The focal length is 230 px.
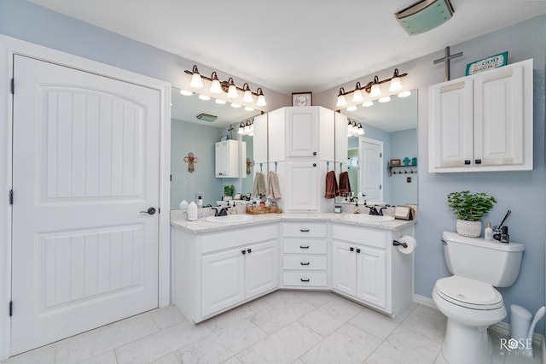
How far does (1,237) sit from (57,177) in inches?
19.3

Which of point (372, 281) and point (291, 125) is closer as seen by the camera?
point (372, 281)

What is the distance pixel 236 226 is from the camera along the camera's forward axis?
2.09m

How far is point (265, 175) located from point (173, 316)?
1.75 meters

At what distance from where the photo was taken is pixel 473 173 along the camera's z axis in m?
2.01

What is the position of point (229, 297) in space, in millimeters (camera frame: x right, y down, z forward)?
(-387, 1019, 2064)

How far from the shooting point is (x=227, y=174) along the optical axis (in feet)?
8.87

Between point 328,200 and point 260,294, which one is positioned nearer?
point 260,294

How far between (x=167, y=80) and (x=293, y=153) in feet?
4.97

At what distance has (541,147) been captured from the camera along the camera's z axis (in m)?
1.72

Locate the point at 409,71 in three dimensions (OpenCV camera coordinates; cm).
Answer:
(139, -112, 238)

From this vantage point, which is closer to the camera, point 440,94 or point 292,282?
point 440,94

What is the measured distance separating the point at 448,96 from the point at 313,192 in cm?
155

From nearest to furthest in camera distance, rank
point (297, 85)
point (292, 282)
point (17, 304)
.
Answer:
1. point (17, 304)
2. point (292, 282)
3. point (297, 85)

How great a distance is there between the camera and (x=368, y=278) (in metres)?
2.12

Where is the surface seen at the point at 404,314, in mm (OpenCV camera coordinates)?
(1193, 1193, 2121)

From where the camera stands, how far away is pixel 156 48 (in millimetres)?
2170

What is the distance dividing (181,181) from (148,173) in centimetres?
32

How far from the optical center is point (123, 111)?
1.99 meters

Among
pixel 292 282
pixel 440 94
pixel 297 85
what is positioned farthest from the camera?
pixel 297 85

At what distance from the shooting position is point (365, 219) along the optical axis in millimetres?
2422

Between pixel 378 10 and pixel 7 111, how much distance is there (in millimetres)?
2663

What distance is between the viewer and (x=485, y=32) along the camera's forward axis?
1939 millimetres
